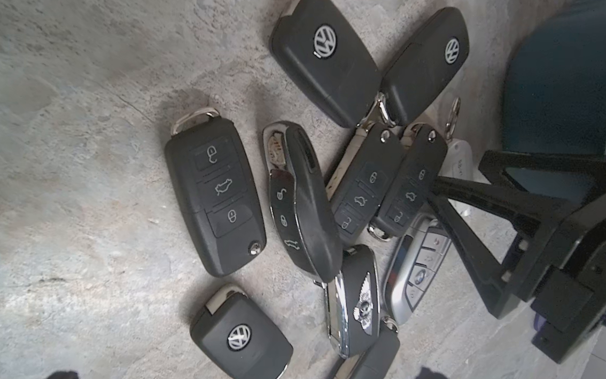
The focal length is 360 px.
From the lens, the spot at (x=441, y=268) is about 0.299 m away.
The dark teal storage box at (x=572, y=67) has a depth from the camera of 0.244 m.
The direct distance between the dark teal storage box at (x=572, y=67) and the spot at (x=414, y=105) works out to 0.111 m.
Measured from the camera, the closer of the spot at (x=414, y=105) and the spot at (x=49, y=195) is the spot at (x=49, y=195).
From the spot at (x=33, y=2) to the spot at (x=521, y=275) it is 0.236 m.
